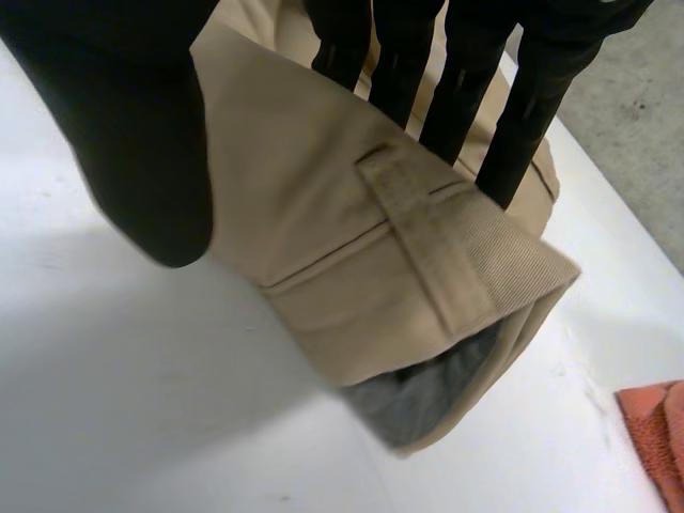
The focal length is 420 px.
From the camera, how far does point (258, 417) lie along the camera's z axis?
136mm

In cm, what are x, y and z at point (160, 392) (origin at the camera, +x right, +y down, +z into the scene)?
(-5.3, 4.2, 12.6)

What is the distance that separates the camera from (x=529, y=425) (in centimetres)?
19.6

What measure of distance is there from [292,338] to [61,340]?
7.3 centimetres

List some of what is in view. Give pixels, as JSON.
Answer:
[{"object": "waistband", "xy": [513, 267]}]

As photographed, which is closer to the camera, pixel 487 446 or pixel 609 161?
pixel 487 446

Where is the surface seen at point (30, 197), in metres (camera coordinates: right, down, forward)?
(-0.100, -0.018, 0.135)

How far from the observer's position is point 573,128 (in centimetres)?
56.5

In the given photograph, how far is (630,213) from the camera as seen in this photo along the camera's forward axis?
1.714 feet

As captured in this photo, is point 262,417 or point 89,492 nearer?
point 89,492

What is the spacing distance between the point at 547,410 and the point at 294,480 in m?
0.14

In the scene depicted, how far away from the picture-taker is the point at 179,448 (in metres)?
0.12

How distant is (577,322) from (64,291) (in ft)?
0.92

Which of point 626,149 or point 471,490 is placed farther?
point 626,149

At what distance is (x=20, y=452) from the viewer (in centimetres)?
10.5

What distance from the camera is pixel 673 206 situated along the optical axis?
1.645 ft

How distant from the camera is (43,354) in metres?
0.12

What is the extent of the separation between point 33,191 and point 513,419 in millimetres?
212
